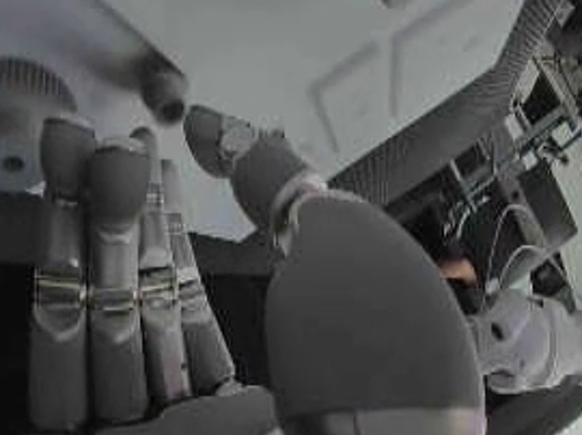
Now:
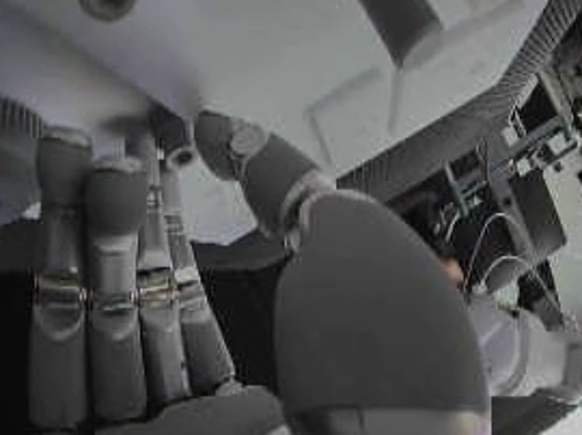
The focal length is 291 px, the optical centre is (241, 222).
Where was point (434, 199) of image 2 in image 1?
[442, 198]
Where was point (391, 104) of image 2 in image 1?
[391, 83]
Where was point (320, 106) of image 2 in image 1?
[322, 83]
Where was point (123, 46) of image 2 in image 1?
[145, 4]
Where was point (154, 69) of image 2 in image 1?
[170, 30]
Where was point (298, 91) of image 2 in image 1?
[302, 66]
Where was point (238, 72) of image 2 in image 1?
[245, 38]
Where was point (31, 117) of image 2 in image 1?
[55, 81]
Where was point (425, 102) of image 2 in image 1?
[425, 82]
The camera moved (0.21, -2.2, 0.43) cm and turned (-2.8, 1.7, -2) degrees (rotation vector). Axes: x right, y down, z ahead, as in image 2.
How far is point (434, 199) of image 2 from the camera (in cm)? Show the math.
Same point in image 1: (442, 198)
Lens distortion: too large to triangulate
Depth ~ 126.3 cm
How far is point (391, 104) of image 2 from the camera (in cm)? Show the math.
Same point in image 1: (391, 83)
Lens distortion: too large to triangulate
Depth ~ 19.9 cm
